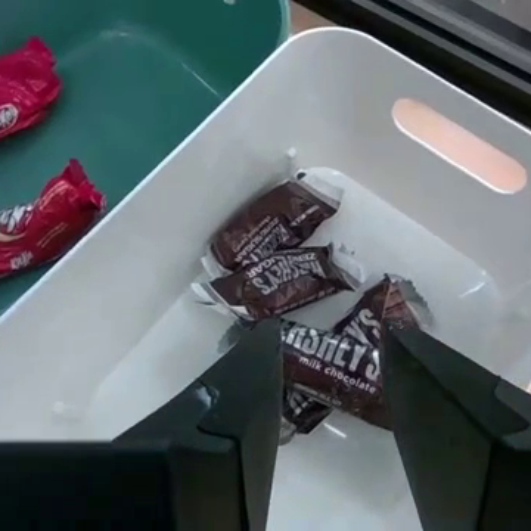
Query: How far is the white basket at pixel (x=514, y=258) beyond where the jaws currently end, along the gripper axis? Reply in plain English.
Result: 0.090 meters from the fingertips.
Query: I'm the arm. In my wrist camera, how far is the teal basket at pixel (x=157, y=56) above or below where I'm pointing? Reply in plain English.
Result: Moving 0.069 meters up aligns it.
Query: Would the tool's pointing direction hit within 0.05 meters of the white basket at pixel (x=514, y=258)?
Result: no
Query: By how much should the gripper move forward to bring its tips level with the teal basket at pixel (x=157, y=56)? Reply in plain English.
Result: About 0.191 meters.
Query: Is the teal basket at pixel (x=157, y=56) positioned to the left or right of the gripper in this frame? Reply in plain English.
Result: The answer is left.
